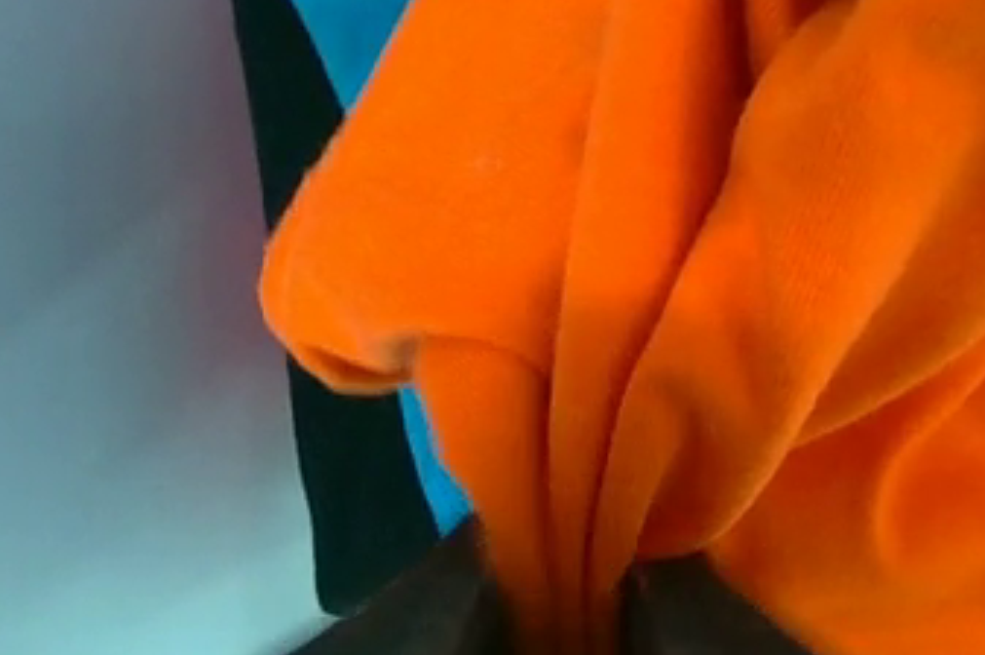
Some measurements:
How far is it from the fingertips to the orange cloth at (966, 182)?
1: 0.195 m
2: 0.335 m
3: 0.113 m
4: 0.066 m
-> 4
